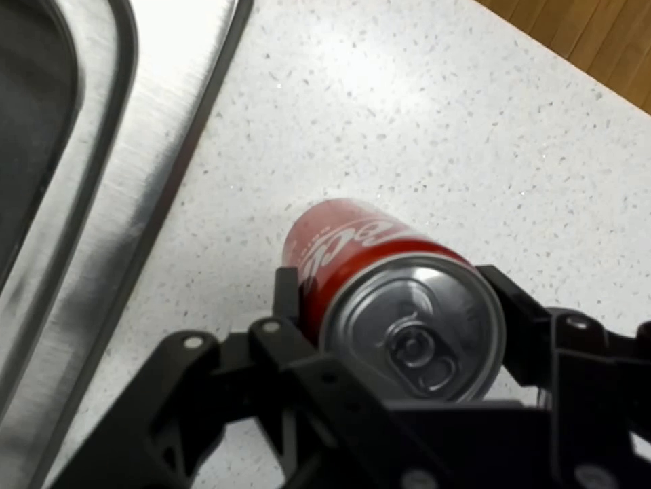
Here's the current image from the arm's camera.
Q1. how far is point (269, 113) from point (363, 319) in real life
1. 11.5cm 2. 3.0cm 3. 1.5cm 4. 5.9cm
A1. 1.

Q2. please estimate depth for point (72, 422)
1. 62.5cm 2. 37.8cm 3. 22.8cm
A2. 3.

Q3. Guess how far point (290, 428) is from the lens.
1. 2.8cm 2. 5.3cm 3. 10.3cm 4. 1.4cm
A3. 3.

